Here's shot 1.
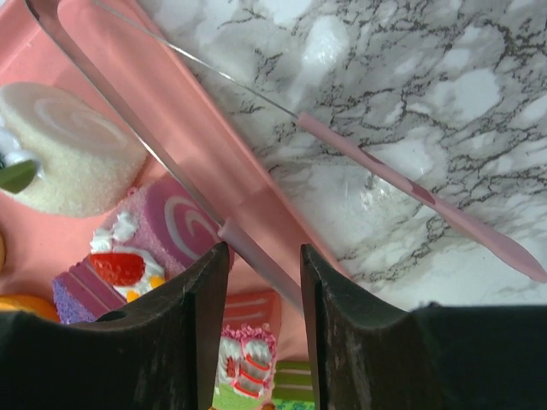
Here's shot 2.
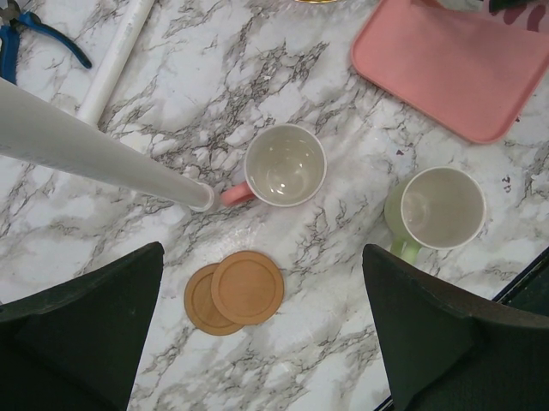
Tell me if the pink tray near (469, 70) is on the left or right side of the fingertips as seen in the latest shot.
right
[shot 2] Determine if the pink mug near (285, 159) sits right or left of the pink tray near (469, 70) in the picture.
left
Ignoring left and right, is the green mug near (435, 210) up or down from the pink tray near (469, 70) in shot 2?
down
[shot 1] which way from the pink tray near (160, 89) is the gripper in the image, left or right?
right
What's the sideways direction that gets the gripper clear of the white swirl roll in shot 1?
right
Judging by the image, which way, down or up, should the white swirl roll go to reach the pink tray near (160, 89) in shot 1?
up
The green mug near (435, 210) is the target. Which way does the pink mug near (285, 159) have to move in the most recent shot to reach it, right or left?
right
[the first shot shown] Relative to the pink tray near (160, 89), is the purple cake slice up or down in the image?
down
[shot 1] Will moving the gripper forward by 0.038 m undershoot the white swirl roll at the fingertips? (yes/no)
no
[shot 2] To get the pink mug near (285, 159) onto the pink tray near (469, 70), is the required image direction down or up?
up
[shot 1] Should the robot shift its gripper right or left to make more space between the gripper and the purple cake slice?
right
